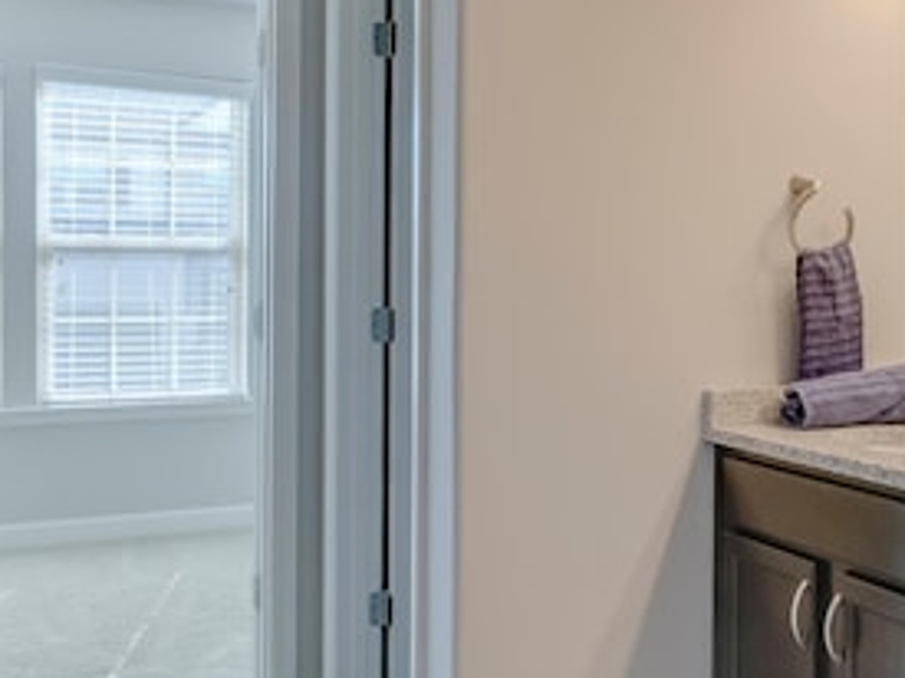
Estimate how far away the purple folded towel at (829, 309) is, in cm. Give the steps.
Edge pixels: (827, 246), (829, 376)
Physical span ~ 27.5 cm
Apparent span = sqrt((829 - 827)**2 + (376 - 246)**2) = 130 px
Focal length ~ 1090 px
Distance = focal length * physical span / apparent span = 1090 * 27.5 / 130 = 230.6 cm
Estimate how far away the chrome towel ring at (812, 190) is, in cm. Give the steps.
Edge pixels: (796, 174), (796, 252)
Physical span ~ 16.7 cm
Apparent span = 252 - 174 = 78 px
Distance = focal length * physical span / apparent span = 1090 * 16.7 / 78 = 233.4 cm
